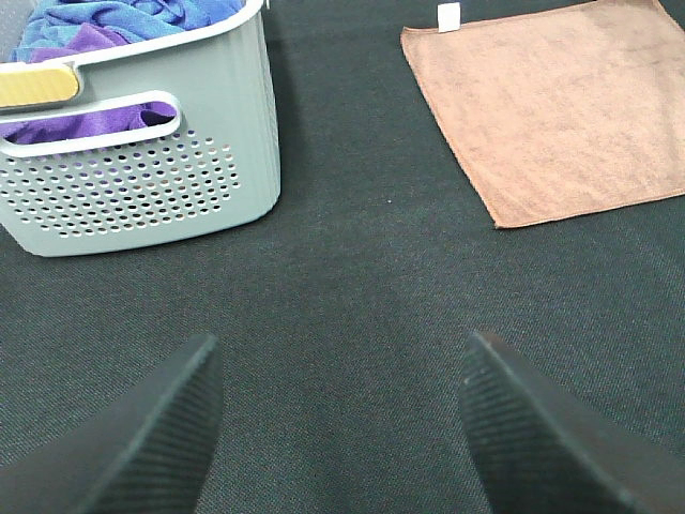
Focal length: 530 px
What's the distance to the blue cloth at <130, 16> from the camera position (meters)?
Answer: around 0.514 meters
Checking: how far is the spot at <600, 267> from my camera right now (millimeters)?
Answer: around 433 millimeters
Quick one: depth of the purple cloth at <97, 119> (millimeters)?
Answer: around 370 millimeters
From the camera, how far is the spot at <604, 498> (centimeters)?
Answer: around 6.3 centimeters
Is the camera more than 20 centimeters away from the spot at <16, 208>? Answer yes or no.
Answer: yes
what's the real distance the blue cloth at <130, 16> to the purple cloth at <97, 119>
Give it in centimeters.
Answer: around 19.7 centimeters
